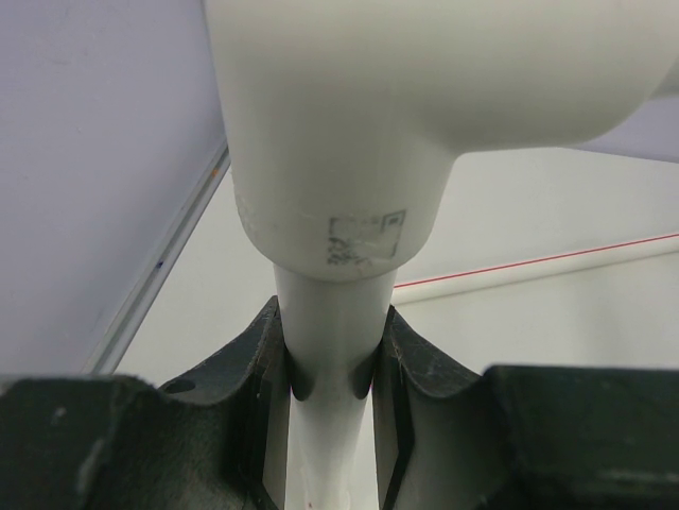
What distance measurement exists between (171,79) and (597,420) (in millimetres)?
600

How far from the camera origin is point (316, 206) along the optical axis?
0.210 ft

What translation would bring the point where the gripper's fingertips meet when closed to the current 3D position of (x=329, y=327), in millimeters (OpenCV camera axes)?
(1, -2, -55)

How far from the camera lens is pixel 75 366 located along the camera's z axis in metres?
0.441

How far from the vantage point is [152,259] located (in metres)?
0.527

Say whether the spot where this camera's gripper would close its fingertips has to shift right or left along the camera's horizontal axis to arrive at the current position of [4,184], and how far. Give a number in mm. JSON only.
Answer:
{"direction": "left", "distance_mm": 268}

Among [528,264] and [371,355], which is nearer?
[371,355]

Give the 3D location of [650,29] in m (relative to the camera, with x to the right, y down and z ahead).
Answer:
(0.036, -0.026, 0.048)

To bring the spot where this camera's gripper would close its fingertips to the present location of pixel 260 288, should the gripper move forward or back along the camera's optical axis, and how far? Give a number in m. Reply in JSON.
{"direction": "forward", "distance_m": 0.326}

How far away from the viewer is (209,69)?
617mm

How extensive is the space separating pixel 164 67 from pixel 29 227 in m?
0.261

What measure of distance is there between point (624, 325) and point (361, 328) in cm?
47.0

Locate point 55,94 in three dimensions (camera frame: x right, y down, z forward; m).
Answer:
(-0.252, -0.144, 0.364)

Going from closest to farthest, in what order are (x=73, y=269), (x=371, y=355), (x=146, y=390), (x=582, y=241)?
(x=146, y=390)
(x=371, y=355)
(x=73, y=269)
(x=582, y=241)

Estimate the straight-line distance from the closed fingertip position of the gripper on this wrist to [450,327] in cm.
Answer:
32.5

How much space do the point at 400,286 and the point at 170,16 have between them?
1.394 feet

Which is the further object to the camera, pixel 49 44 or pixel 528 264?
pixel 528 264

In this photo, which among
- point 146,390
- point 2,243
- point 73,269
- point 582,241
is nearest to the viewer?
point 146,390

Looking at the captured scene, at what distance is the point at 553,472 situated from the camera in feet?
0.100

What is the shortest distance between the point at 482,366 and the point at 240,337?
1.209 ft

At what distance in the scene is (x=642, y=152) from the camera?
64.6 cm

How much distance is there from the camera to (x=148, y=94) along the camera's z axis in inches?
19.18

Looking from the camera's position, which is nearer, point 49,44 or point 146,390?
point 146,390

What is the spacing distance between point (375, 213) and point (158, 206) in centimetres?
55.0

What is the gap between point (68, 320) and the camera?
427 millimetres

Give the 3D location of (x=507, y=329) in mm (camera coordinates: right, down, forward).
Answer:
(179, 78, 445)

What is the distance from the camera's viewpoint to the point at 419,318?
0.453 meters
